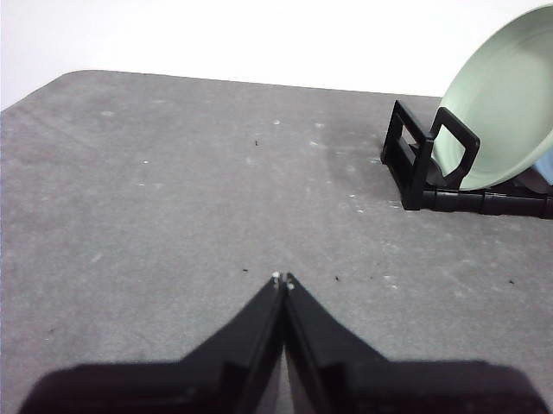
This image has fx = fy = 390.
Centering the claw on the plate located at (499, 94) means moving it 24.2 cm right and 3.6 cm up.
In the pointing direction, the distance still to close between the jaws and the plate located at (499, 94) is 34.1 cm.
